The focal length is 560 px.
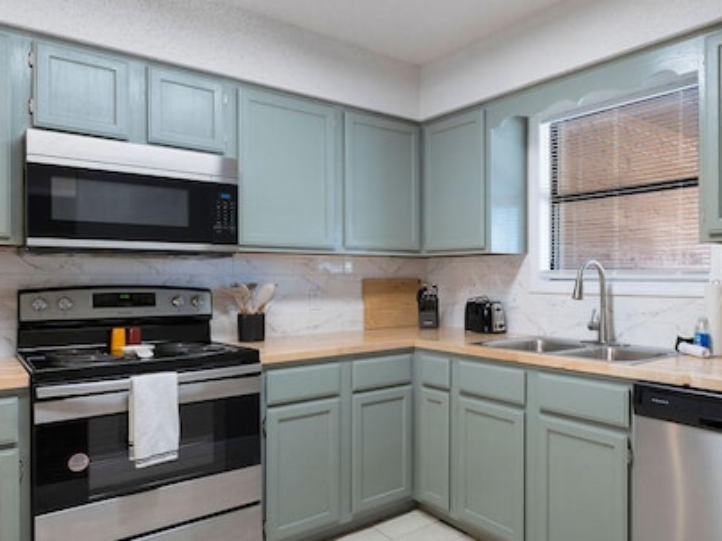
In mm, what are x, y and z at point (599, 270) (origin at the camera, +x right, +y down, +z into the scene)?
(1143, 0, 2571)

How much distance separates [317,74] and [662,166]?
184cm

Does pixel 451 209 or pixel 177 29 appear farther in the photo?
pixel 451 209

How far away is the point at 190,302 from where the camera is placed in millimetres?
2894

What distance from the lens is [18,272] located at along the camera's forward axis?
2.60 metres

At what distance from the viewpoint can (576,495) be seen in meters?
2.13

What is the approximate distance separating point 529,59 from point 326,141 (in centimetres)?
115

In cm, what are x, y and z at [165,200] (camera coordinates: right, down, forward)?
(-83, -30, 258)

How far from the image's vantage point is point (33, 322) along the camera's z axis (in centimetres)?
257

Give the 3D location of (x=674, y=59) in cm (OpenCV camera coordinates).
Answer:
(127, -86, 216)

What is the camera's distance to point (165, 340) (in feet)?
9.30

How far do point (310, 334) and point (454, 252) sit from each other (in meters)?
0.96

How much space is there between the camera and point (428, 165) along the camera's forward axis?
3462 mm

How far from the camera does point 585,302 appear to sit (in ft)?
9.14

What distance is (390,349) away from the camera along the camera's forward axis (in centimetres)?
287

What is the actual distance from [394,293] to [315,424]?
1.23 metres

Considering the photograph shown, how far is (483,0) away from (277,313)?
1951mm

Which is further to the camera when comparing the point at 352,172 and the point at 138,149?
the point at 352,172

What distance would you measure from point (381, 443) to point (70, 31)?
2.27 meters

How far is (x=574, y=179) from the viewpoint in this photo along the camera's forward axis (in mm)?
2982
